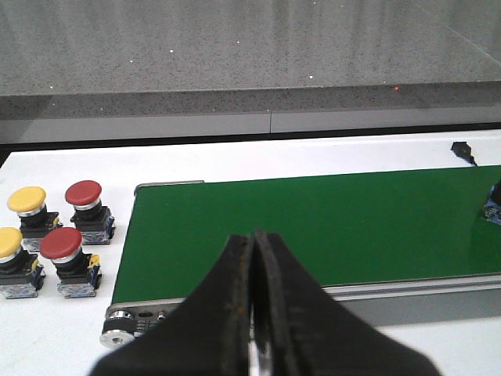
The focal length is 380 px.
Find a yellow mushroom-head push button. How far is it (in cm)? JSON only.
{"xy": [27, 201], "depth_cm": 41.2}
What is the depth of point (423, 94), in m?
0.60
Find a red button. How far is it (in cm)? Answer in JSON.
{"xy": [84, 192], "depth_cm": 42.3}
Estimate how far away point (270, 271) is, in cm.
9.0
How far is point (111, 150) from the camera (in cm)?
61.5
